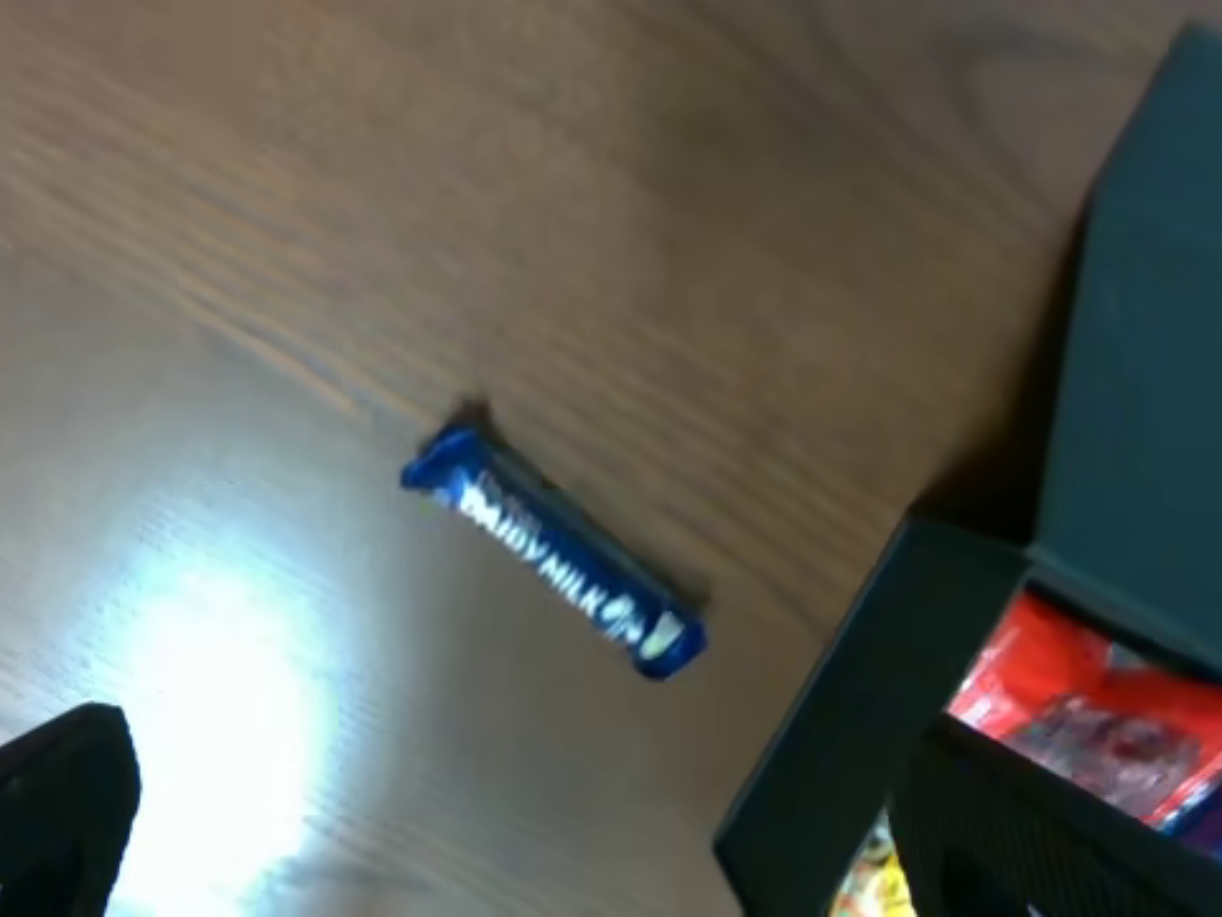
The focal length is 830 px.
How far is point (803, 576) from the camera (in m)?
0.371
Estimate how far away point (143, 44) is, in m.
0.327
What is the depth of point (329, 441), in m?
0.351
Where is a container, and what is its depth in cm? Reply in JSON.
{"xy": [1162, 332], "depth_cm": 33.5}
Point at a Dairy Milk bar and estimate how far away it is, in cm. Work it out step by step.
Location: (553, 541)
Edges: (429, 443), (698, 656)
Size in pixels = √((698 - 429)² + (656 - 443)²) = 343 px
Physical size ≈ 14.5 cm
Distance = focal length × physical size / size in pixels = 830 × 14.5 / 343 = 35.1 cm
